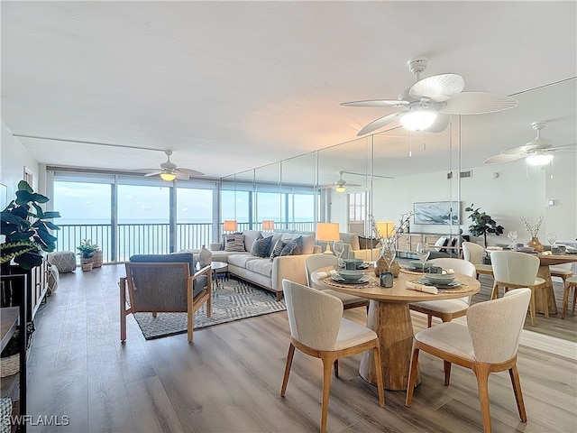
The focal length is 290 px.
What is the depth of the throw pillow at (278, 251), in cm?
488.3
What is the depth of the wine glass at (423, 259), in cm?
230.4
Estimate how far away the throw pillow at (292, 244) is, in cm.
458.2
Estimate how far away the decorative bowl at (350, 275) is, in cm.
204.3
